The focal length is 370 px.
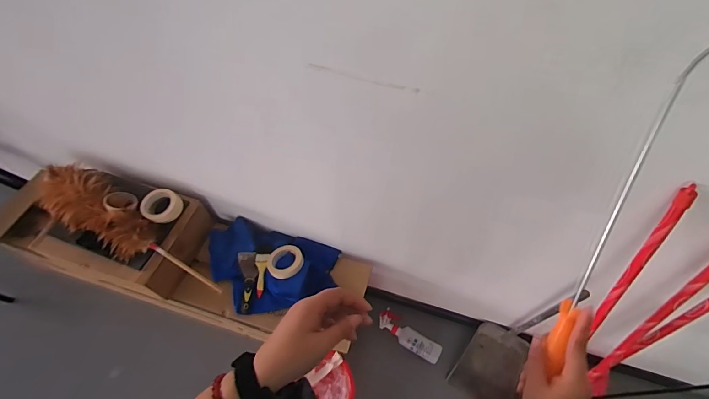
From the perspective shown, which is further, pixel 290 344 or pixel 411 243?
pixel 411 243

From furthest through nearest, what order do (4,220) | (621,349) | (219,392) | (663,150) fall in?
(4,220), (621,349), (663,150), (219,392)

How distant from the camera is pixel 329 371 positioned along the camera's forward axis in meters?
1.210

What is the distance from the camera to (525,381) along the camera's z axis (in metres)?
0.414

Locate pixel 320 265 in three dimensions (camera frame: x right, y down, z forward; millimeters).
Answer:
(-117, 234, 1291)

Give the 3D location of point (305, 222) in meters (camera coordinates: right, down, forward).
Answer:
(-0.168, 0.082, 1.295)

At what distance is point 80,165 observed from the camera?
1353mm

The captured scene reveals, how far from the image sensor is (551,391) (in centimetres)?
39.1

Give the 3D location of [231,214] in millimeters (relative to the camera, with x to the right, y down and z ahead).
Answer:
(-460, 59, 1399)

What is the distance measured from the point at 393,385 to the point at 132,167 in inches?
48.98

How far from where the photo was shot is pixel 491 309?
1.144m

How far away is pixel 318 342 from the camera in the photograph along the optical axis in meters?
0.388

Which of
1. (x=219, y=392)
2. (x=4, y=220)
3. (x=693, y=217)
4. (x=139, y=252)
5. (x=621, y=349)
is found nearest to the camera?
(x=219, y=392)

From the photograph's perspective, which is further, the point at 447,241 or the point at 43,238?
the point at 43,238

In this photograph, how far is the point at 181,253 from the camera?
130.5cm

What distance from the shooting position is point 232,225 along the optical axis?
1365mm

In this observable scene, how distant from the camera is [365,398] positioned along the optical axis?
1424 mm

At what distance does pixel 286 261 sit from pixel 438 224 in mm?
556

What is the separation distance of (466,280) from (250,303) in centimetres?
71.4

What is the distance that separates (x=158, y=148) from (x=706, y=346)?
182.9 centimetres

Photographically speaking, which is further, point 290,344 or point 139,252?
point 139,252

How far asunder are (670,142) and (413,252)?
70.9 centimetres

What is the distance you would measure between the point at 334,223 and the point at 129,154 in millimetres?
718
